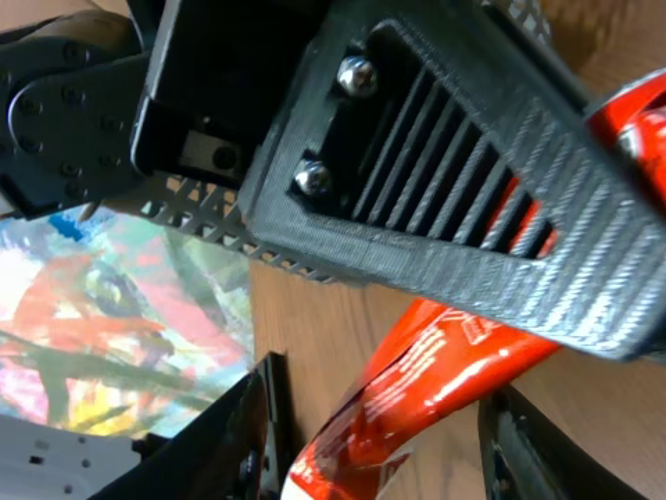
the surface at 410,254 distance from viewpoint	6.9 centimeters.
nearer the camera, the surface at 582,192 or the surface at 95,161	The surface at 582,192.
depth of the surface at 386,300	46.8 centimeters.
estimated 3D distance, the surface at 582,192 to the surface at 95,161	15.8 centimeters.
